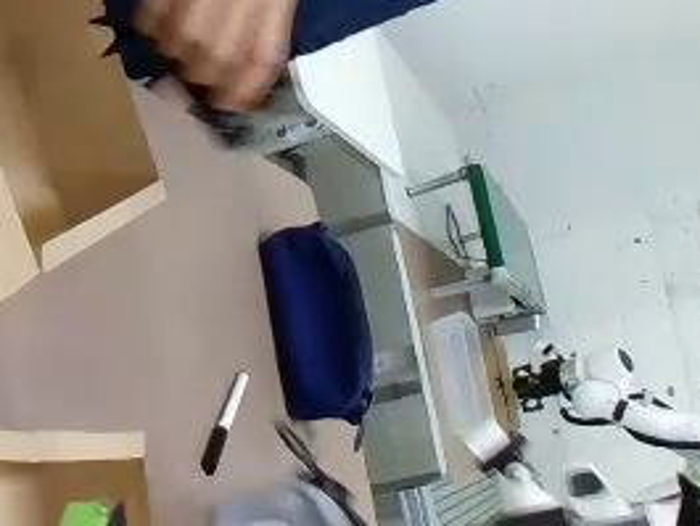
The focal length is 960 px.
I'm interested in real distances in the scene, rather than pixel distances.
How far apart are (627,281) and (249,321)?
3.105 meters

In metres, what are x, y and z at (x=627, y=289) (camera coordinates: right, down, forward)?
(1.131, 0.108, 3.797)

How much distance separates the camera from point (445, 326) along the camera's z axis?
238.0cm

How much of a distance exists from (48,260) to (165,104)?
430mm

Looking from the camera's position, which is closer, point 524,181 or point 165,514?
point 165,514

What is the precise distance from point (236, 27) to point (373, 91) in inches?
54.68

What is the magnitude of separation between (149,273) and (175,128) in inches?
7.23

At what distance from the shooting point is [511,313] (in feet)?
9.312

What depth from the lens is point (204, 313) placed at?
34.06 inches

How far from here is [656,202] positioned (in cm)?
383.7

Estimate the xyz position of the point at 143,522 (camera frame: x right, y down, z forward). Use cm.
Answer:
(-12.4, 15.5, 55.1)

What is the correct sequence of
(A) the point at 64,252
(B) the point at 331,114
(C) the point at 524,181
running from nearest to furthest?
(A) the point at 64,252 → (B) the point at 331,114 → (C) the point at 524,181

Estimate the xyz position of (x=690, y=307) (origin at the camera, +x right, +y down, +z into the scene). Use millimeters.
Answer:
(1370, 180, 3687)

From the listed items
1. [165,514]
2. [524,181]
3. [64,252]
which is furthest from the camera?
[524,181]

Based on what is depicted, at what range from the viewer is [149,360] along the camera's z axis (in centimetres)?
75.0

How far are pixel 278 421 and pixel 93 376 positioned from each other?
13.17 inches

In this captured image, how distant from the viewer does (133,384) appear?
2.357 feet

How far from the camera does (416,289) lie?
2268 millimetres

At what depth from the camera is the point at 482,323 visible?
268.5 cm

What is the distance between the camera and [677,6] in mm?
3705

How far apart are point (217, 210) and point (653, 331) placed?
10.161 feet
